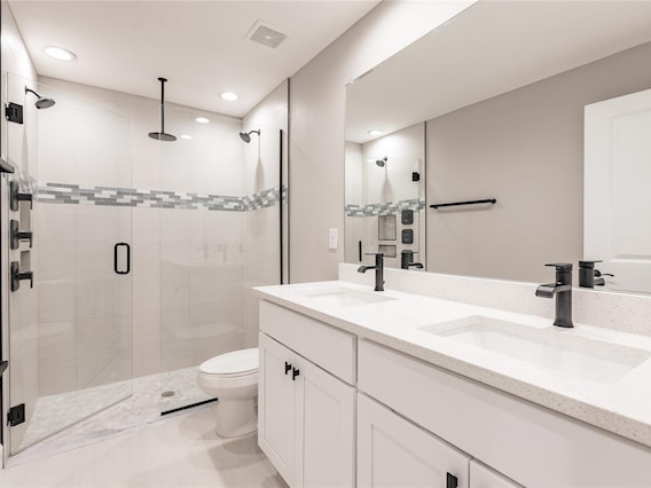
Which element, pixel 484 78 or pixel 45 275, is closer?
pixel 484 78

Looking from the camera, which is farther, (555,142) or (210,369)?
(210,369)

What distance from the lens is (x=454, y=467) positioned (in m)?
0.74

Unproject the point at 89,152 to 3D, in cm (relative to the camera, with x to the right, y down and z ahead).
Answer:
(-171, -66, 246)

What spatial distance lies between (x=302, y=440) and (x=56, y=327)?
2.05 m

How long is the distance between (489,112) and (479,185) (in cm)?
28

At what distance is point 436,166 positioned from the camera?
150 cm

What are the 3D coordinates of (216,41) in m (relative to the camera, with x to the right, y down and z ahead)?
(-0.69, -1.28, 2.14)

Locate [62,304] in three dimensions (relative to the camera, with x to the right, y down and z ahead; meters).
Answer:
(-1.83, 0.42, 2.37)

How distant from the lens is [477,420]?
2.30ft

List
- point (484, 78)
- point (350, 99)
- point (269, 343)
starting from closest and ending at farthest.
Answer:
point (484, 78) < point (269, 343) < point (350, 99)

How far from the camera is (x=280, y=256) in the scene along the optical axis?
8.86ft

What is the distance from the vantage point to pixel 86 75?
2576 millimetres

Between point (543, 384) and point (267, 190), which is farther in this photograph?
point (267, 190)

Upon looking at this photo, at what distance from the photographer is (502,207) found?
1.24 m

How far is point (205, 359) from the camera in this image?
111 inches

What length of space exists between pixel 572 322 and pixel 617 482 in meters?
0.59

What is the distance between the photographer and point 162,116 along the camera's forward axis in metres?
2.80

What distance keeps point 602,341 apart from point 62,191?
302cm

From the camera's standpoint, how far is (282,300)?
1.47 meters

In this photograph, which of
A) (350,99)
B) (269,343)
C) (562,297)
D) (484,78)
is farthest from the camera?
(350,99)

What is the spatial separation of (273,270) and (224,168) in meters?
1.01

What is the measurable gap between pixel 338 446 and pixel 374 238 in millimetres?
1069
